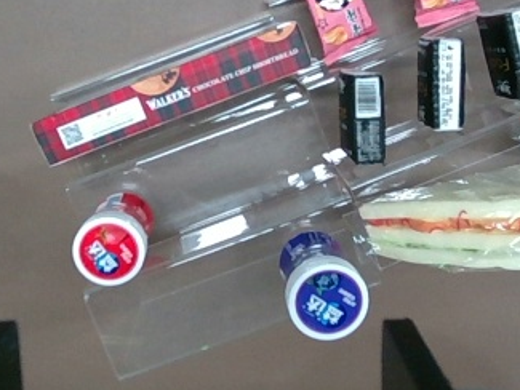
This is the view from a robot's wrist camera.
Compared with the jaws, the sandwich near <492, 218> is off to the right.
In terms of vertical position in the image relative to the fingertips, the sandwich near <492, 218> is further up.
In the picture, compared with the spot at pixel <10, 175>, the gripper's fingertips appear lower.
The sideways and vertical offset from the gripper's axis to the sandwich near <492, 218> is 6.8 inches right and 1.9 inches down.
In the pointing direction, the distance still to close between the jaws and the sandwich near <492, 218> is 10.0 inches.
